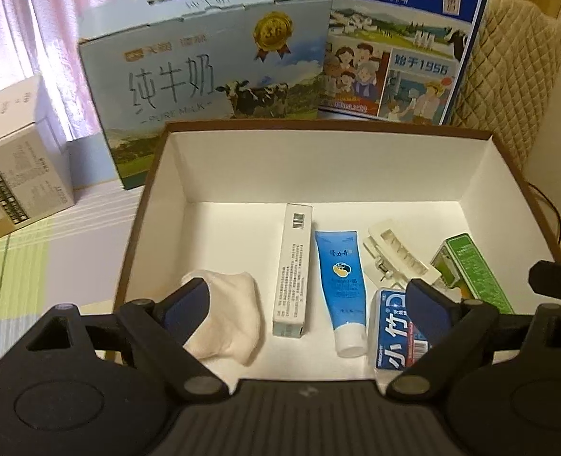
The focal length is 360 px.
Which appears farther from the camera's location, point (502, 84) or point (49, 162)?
point (502, 84)

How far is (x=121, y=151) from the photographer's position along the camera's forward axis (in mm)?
369

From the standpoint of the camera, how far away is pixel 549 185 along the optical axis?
755 millimetres

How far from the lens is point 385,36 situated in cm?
39.5

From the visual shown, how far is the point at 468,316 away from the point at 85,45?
0.347m

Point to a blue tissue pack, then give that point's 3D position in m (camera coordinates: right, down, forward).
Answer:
(394, 337), at (0.094, 0.094, 0.280)

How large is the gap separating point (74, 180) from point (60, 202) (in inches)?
2.06

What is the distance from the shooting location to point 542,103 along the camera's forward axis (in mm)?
657

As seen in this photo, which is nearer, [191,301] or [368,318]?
[191,301]

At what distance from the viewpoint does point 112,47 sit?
10.79 inches

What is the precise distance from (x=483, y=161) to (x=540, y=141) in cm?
63.1

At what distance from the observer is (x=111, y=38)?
0.877 ft

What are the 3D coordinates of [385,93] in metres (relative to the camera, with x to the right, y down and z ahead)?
(0.148, -0.191, 0.464)

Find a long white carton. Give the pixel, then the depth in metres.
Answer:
[292,270], 0.312 metres

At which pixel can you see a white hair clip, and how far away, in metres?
(401, 259), 0.332 metres

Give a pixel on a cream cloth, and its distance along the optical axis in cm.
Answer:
[232,313], 29.3 cm

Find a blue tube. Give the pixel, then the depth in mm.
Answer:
(342, 285), 336 mm

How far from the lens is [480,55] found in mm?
514

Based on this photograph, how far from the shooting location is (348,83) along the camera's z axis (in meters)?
0.468

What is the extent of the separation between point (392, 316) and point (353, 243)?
0.336 feet

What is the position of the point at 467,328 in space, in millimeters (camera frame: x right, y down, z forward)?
(48, 27, 80)

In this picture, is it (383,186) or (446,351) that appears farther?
(383,186)

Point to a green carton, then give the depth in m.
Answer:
(473, 270), 0.289 m
